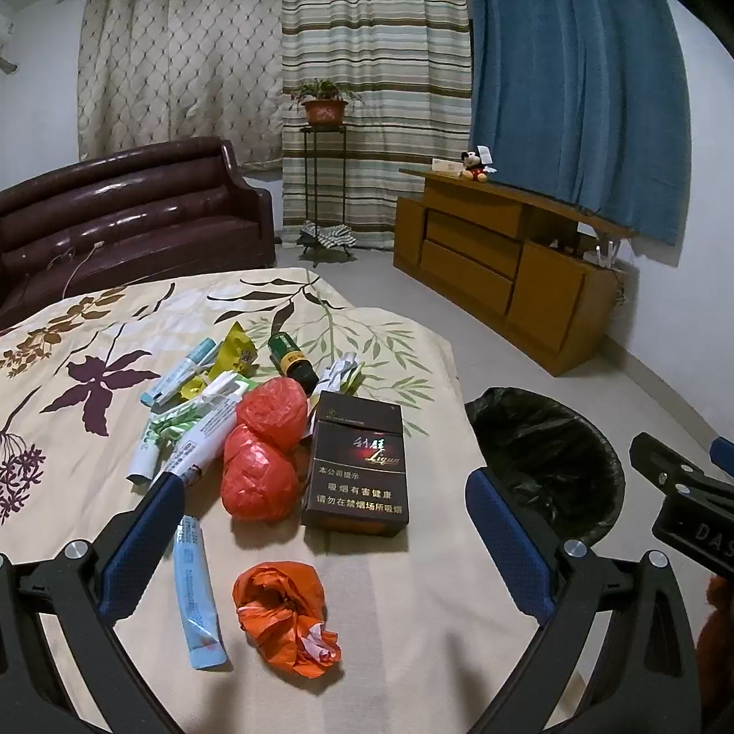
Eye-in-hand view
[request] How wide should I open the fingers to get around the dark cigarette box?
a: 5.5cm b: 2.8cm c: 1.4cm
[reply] a: 5.5cm
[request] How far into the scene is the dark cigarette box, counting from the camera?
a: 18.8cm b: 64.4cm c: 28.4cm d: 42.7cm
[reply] a: 18.8cm
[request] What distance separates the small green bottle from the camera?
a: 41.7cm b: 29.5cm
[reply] b: 29.5cm
